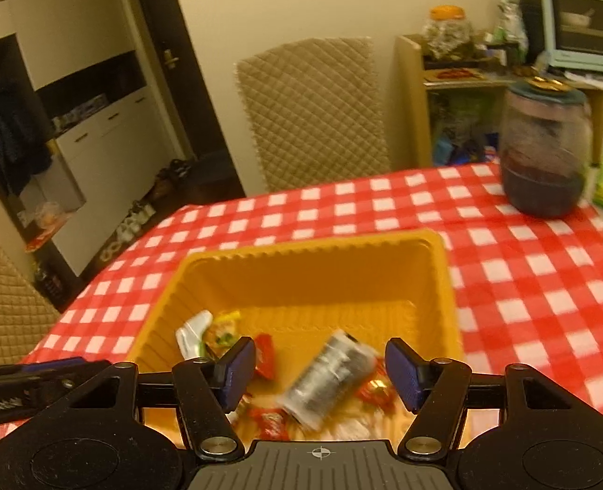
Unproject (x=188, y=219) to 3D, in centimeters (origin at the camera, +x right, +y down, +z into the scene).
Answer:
(-20.0, -4.5, 59.5)

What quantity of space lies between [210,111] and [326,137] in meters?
2.242

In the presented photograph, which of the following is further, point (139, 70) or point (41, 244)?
point (139, 70)

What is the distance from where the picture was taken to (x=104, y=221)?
2.168m

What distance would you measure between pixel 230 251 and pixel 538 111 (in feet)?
1.243

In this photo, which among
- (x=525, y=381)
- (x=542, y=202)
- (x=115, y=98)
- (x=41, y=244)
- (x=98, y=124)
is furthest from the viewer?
(x=115, y=98)

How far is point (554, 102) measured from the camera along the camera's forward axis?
28.5cm

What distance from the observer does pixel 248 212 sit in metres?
0.555

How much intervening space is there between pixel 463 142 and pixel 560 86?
0.888m

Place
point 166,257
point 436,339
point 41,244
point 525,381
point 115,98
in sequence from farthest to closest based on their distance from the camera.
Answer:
point 115,98 > point 41,244 > point 166,257 > point 436,339 > point 525,381

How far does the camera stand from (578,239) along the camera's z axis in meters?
0.319

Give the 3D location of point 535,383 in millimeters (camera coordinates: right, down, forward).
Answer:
(60, 35, 70)

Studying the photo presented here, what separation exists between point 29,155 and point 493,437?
2382mm

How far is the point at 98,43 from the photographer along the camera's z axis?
2035 mm

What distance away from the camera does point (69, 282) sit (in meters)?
1.905

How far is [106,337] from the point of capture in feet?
1.322

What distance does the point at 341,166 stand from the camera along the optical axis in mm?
1116

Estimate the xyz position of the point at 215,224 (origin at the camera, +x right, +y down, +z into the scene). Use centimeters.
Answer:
(-13.9, -3.4, 55.5)

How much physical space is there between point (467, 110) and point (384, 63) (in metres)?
0.350

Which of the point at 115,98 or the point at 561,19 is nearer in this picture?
the point at 561,19

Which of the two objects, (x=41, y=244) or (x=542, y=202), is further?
(x=41, y=244)

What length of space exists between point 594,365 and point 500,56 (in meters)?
0.898

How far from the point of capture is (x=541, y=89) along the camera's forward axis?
0.302 m
